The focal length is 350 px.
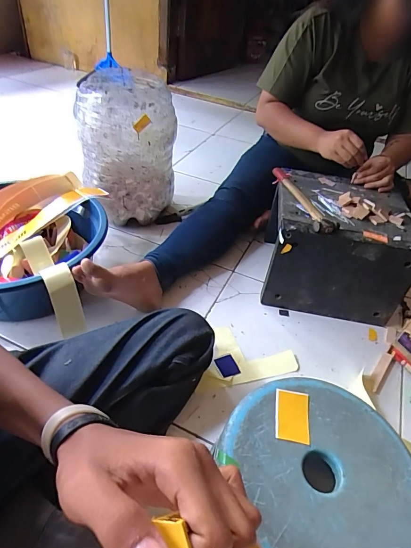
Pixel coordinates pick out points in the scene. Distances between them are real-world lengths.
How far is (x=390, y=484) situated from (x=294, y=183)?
0.59 m

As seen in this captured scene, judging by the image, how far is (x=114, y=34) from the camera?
200.7 cm

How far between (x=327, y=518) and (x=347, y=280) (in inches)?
17.84

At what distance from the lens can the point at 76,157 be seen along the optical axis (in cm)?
178.9

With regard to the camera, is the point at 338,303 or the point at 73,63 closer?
the point at 338,303

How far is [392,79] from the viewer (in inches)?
33.95

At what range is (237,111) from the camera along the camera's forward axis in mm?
1764

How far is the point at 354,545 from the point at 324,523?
0.102 ft

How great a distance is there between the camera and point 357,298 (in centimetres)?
73.3

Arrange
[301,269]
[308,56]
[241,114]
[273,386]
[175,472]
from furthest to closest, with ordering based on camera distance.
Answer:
[241,114], [308,56], [301,269], [273,386], [175,472]

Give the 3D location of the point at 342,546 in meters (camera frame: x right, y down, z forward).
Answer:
(0.133, 0.264, 0.339)

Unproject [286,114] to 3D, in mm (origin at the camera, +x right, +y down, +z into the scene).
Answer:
(206, -403, 888)

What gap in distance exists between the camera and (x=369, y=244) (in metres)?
0.65

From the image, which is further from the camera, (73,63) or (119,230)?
(73,63)

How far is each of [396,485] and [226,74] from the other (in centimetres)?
189.5

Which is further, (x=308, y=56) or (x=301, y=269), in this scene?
(x=308, y=56)

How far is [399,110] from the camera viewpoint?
910mm

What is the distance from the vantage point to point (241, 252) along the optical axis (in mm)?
940

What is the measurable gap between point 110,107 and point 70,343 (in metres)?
0.54

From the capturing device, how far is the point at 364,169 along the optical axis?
80.3 cm

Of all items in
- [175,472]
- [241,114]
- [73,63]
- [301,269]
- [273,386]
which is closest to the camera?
[175,472]

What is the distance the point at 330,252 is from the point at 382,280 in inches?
4.97

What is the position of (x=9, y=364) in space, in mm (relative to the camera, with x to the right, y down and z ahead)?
(-188, 87, 335)
